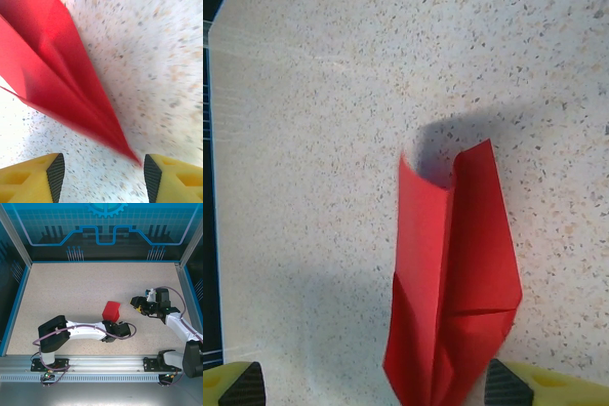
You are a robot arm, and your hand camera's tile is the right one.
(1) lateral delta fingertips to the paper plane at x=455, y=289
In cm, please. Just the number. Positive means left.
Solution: -5.1
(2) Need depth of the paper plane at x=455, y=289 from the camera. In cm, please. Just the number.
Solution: 24.6
